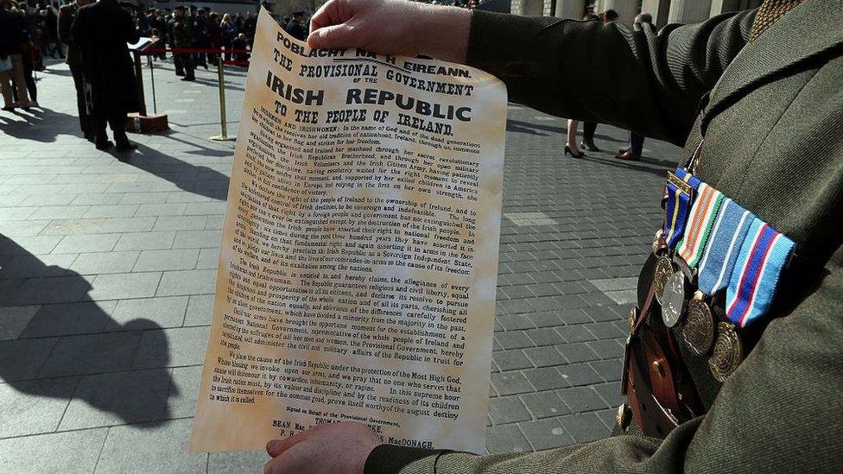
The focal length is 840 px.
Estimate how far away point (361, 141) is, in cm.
65.1
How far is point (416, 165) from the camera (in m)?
0.647
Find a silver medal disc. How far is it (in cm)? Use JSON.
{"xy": [673, 299], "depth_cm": 63.7}
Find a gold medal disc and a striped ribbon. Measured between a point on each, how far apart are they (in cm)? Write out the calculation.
Gold medal disc: pixel (725, 352), depth ≈ 54.9 cm
Striped ribbon: pixel (757, 273), depth ≈ 52.0 cm
Gap across the image ≈ 5.4 cm
Depth gap = 54.9 - 52.0 = 2.9 cm
Straight-line distance = √(gap across the image² + depth gap²) = √(5.4² + 2.9²) = 6.1 cm
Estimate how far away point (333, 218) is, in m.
0.640
